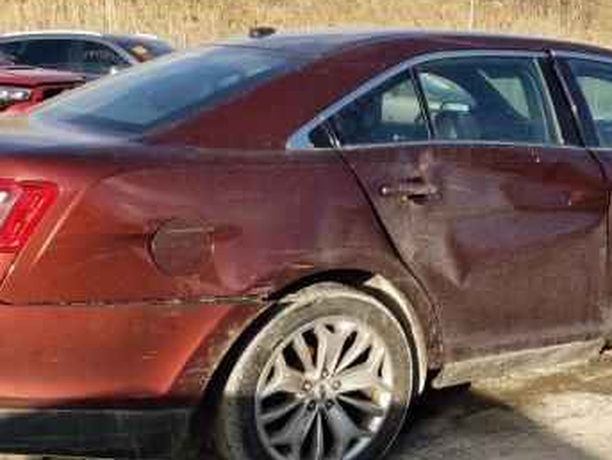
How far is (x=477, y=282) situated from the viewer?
11.9 feet

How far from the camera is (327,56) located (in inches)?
141

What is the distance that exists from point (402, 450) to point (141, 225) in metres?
1.48

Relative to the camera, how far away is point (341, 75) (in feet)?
11.5

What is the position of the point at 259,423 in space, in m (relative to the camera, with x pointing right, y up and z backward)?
(-0.16, -0.66, -3.21)

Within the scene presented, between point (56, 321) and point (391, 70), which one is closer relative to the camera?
point (56, 321)

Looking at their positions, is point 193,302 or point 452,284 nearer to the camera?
point 193,302

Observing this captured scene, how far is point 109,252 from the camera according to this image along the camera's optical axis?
290cm

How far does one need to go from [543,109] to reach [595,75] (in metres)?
0.44

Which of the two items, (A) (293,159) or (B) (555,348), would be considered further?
(B) (555,348)

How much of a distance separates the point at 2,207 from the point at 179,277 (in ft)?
1.83

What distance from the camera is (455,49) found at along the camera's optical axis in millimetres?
3840

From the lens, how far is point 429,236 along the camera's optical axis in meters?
3.49

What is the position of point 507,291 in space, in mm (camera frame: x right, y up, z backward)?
(804, -245, -3725)

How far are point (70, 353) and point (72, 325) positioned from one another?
0.29 feet

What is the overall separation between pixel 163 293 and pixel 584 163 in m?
1.96

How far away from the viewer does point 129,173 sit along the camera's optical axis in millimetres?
2950

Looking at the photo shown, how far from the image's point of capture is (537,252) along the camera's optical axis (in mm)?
3779

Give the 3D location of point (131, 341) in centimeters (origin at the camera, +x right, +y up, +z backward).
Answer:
(-54, -35, -297)

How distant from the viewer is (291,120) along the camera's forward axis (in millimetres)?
3327

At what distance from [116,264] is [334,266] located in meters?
0.75
